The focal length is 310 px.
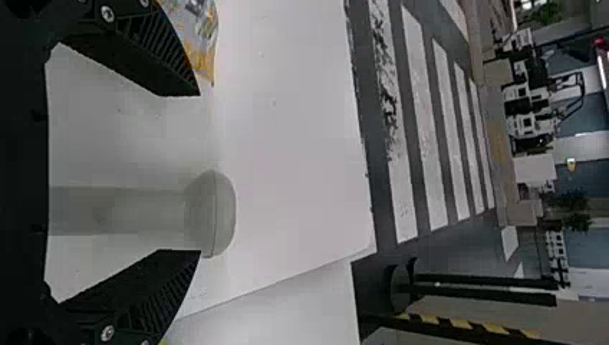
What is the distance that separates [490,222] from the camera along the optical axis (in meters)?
5.01

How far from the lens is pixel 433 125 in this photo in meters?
3.35

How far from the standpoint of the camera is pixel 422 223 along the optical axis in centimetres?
273.3

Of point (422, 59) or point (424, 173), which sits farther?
point (422, 59)

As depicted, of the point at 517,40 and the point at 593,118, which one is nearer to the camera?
the point at 517,40

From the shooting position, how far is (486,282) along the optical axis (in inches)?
84.79

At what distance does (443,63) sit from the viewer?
408.2 cm

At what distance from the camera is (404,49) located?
298.4 centimetres

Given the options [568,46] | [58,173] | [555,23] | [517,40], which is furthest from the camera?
[555,23]

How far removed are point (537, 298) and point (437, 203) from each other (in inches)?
59.19

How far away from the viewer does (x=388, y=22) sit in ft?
9.09

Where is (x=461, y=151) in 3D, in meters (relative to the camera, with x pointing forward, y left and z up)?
(4.150, -2.034, 0.260)

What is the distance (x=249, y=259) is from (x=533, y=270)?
35.649 ft

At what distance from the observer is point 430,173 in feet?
10.10

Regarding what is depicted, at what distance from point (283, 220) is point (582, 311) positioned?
2.53 meters

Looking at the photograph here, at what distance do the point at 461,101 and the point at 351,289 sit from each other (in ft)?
15.75

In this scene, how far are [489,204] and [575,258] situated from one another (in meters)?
9.81

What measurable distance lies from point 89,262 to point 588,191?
15.42m

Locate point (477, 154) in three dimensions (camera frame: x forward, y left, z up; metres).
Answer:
(4.946, -2.678, 0.265)

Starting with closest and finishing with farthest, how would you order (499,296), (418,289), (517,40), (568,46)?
(499,296)
(418,289)
(568,46)
(517,40)

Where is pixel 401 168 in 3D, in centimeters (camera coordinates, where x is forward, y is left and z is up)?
(253.1, -74.6, 1.8)

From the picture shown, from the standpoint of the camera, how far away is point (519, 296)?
168.8 cm
